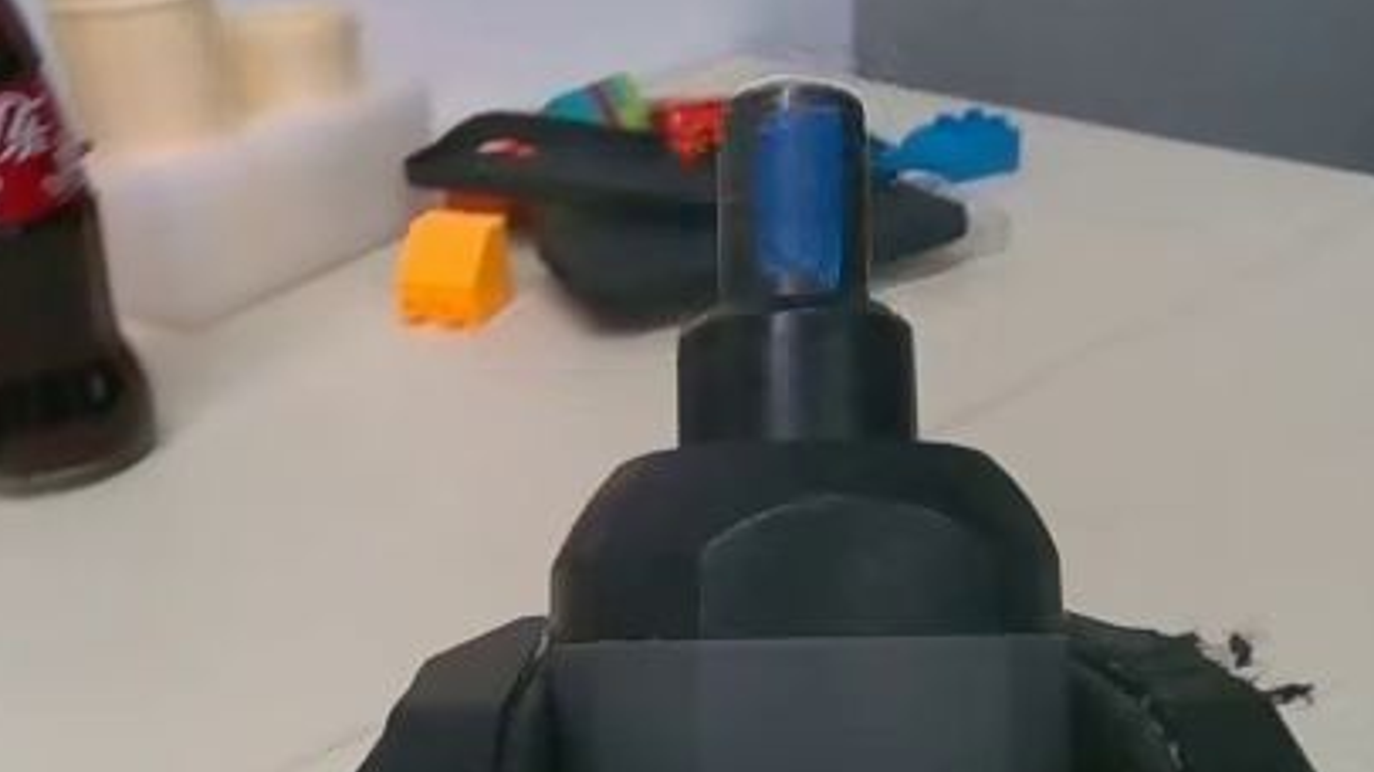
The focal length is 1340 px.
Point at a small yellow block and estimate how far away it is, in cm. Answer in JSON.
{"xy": [451, 279], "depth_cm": 47.9}
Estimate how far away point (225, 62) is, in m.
0.506
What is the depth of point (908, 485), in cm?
8.0
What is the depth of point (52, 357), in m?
0.383
